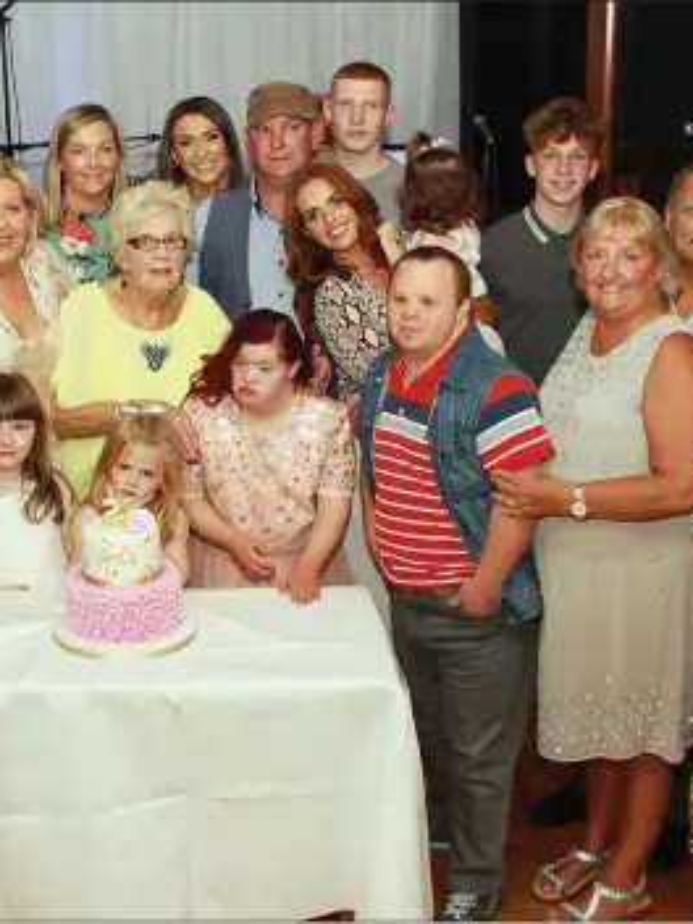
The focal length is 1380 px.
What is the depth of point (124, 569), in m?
2.367
